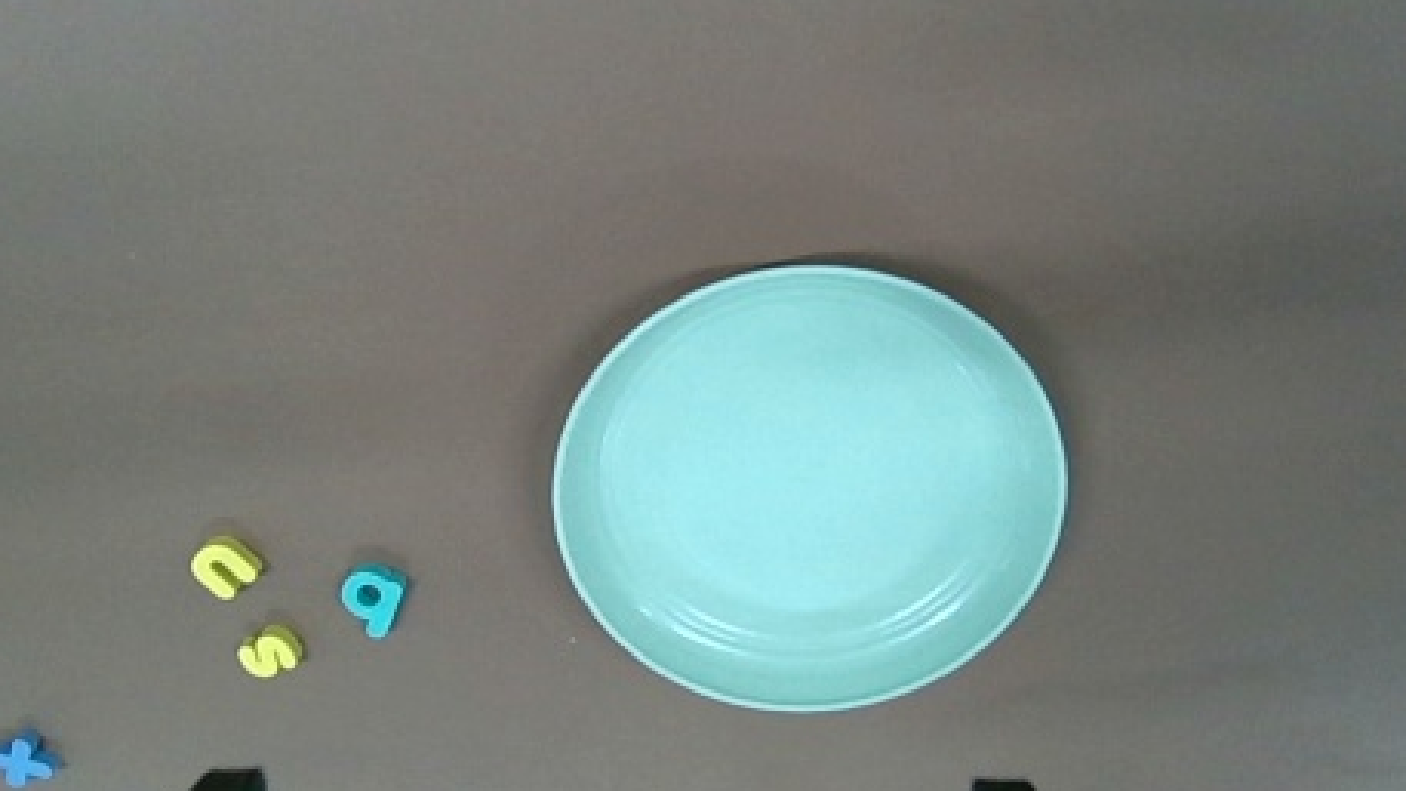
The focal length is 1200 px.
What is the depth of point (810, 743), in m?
0.54
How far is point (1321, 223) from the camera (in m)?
0.43
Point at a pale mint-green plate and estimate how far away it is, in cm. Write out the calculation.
Pixel: (807, 487)
Edges: (555, 487), (1066, 487)
Size in the image = 1066 − 555 = 511 px
Physical size ≈ 19.7 cm
Depth = focal length × physical size / size in the image = 1200 × 19.7 / 511 = 46.3 cm
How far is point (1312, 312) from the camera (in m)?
0.45
